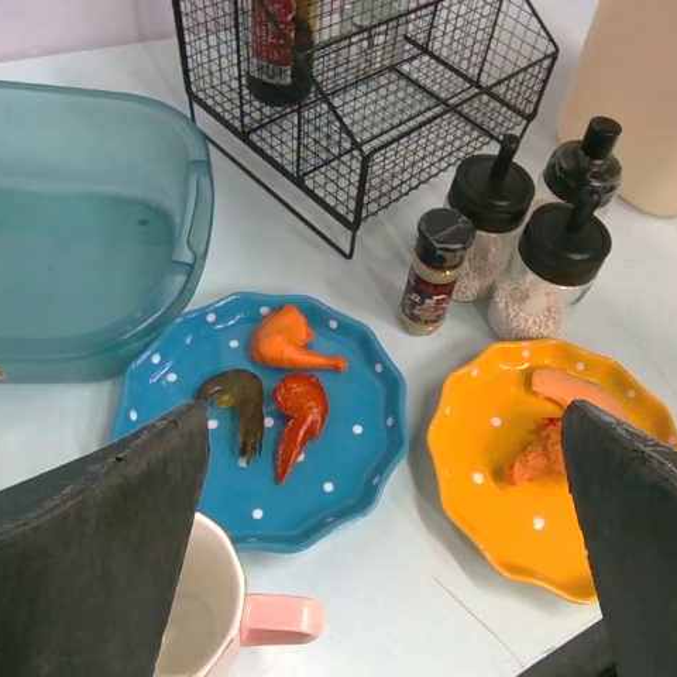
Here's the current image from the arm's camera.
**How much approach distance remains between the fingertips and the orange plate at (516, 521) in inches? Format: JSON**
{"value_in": 3.5}

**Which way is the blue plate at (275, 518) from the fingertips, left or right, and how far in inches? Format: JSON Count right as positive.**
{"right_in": -2.8}

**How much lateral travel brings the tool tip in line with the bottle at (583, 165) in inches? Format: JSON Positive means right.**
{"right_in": 5.9}

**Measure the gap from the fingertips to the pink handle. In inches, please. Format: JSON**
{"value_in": 6.9}

